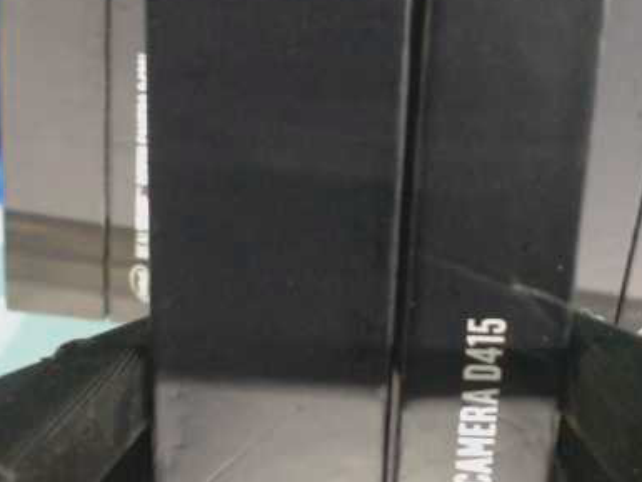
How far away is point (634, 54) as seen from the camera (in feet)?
0.966

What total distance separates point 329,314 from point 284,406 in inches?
0.57

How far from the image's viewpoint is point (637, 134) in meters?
0.302

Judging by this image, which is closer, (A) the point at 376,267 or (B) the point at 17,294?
(A) the point at 376,267

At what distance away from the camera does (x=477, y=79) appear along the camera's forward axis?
12.2 cm

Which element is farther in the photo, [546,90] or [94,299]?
[94,299]

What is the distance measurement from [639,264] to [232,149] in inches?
8.53

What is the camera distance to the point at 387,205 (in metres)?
0.127

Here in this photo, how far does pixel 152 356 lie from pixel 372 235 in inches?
1.15

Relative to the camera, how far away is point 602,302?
31.9 cm

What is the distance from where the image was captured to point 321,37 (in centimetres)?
12.1

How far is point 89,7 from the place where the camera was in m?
0.298

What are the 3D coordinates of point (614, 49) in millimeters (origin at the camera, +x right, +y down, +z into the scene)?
(80, -52, 294)

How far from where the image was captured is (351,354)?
0.135m

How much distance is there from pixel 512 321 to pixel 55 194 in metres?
0.212

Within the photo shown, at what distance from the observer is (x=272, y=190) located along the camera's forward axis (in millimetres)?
127

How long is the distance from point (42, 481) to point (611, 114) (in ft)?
0.777

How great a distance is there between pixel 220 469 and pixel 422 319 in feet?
0.111

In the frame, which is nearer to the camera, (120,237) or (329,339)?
(329,339)

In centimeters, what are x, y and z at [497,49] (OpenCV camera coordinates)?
(2.0, -2.1, 12.1)

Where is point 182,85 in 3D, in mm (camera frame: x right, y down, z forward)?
(-15, -17, 122)
